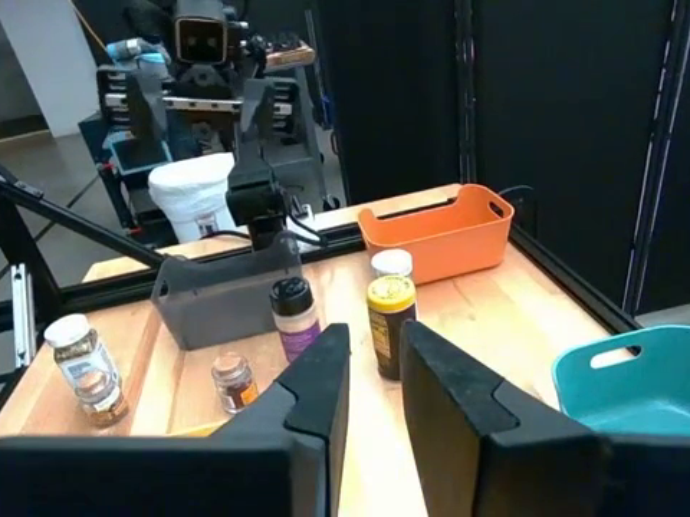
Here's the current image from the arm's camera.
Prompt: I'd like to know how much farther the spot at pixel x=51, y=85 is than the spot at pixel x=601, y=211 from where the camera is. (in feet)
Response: 10 ft

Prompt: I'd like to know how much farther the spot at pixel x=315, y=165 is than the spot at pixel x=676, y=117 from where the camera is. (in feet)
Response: 5 ft

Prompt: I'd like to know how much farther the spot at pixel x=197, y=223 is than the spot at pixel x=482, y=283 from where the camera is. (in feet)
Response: 5 ft

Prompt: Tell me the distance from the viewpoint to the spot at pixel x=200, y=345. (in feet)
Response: 2 ft

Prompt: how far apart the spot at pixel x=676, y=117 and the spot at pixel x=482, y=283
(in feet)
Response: 4 ft

